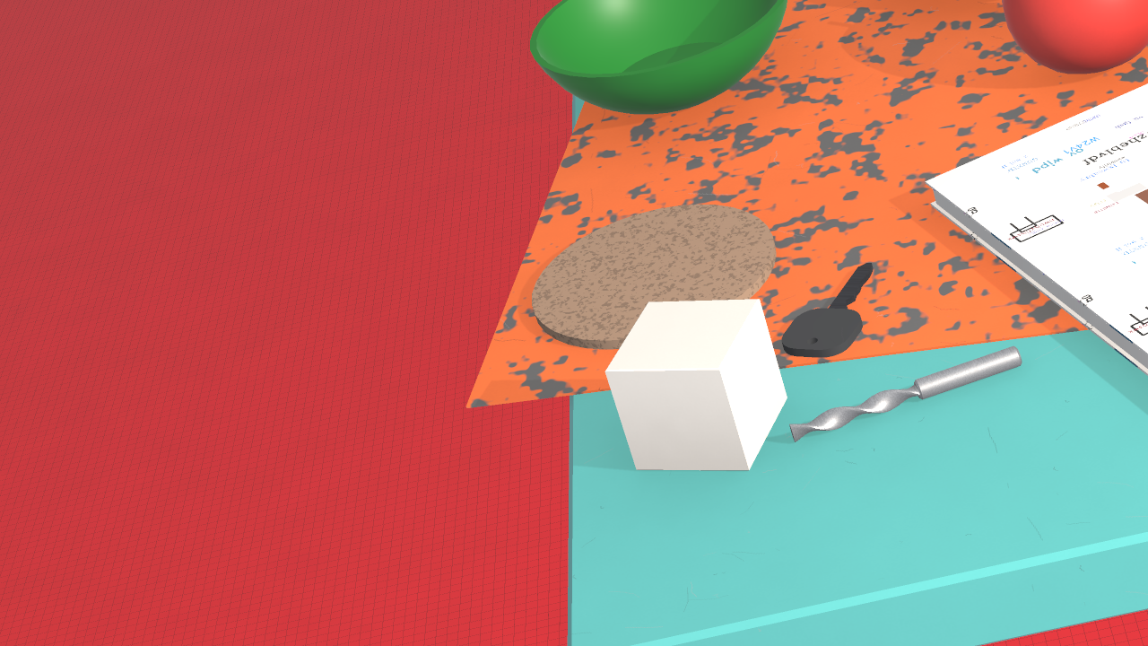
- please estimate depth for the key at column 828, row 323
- 950 mm
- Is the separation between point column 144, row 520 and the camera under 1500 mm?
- No
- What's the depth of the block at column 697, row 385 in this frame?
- 879 mm
